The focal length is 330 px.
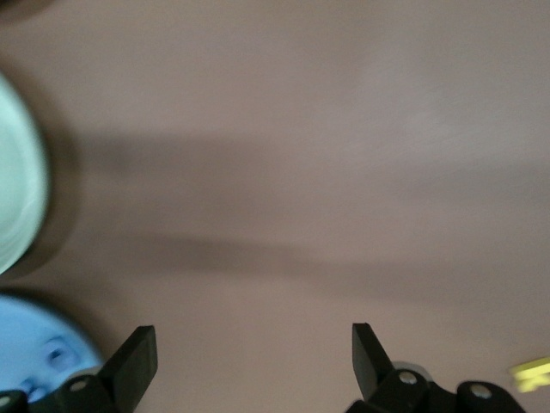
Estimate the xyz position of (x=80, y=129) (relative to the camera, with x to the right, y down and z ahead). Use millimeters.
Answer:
(-153, -61, 257)

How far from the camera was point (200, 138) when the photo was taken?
25.8 cm

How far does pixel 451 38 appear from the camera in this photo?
0.793 ft

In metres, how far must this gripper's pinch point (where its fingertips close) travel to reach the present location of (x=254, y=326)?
0.135

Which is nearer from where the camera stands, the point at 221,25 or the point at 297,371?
the point at 221,25

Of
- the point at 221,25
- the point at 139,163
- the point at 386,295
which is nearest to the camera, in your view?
the point at 221,25

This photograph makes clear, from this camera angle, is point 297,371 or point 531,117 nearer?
point 531,117

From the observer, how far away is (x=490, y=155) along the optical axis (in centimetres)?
25.9

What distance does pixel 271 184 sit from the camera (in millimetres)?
266

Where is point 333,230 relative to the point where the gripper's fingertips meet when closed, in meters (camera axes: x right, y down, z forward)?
(0.057, -0.042, 0.109)

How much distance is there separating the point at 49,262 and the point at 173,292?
10.8cm

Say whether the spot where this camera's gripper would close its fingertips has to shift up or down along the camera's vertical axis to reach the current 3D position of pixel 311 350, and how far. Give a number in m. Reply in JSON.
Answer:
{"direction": "down", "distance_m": 0.067}

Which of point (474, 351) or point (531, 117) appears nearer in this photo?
point (531, 117)

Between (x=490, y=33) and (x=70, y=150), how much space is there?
12.98 inches

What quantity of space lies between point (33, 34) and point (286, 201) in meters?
0.226

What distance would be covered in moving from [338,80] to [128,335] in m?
0.278

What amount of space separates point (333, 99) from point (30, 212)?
25.7 centimetres

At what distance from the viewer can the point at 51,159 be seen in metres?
0.262

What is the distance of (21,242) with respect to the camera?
26.4 centimetres

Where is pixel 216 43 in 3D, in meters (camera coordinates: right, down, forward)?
(-0.044, -0.121, 0.243)

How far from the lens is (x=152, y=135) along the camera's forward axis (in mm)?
258

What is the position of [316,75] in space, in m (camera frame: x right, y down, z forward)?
(0.030, -0.099, 0.248)

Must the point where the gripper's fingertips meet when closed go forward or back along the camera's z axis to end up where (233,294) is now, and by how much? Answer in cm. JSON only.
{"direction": "forward", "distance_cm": 12.2}

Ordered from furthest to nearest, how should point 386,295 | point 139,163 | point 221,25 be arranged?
point 386,295, point 139,163, point 221,25

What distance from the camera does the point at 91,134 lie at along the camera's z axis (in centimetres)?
25.8

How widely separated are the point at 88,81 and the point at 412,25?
24.4 centimetres

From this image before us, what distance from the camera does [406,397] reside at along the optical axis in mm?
94
